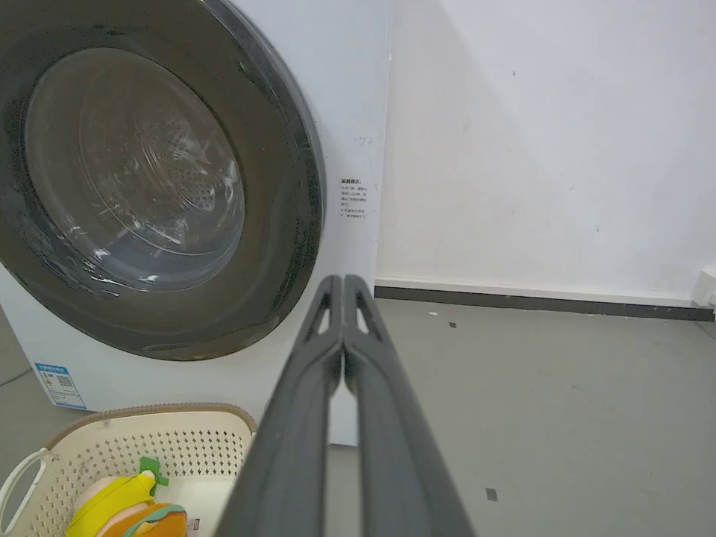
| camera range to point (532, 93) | 31.8 inches |
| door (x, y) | (277, 245) |
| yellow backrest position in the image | not in the image |
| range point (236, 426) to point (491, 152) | 31.0 inches |
